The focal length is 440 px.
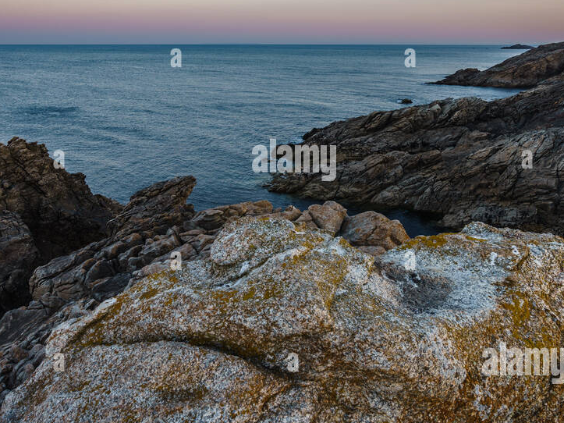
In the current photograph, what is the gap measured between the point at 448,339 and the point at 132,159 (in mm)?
64071

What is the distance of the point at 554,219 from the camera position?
4000 cm

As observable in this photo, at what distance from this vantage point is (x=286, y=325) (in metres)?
8.29

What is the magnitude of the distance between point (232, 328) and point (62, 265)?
65.9 ft

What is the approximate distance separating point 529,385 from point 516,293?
186 centimetres

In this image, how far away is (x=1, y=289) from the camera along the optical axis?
26289mm

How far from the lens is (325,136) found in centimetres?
6859

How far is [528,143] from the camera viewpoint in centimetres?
4540

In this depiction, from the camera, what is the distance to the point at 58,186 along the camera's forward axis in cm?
3731

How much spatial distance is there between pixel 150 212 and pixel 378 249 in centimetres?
1811

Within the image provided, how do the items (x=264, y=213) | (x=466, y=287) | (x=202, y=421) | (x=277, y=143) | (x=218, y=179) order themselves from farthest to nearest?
(x=277, y=143) → (x=218, y=179) → (x=264, y=213) → (x=466, y=287) → (x=202, y=421)

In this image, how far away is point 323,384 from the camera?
26.8ft

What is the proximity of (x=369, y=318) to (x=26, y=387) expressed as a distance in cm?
656

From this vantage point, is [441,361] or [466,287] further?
[466,287]

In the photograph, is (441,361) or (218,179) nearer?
(441,361)

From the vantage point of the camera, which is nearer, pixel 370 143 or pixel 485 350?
pixel 485 350

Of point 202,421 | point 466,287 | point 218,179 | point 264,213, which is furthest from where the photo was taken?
point 218,179

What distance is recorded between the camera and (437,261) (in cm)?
1080

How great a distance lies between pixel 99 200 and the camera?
137 ft

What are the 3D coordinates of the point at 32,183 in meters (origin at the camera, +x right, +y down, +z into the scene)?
(-19.71, -2.30, 35.77)

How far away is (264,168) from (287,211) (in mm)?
33858

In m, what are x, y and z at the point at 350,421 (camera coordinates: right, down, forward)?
(1.20, 3.62, 7.82)

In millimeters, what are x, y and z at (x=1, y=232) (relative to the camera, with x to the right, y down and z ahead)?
(-17773, 1325, 28917)
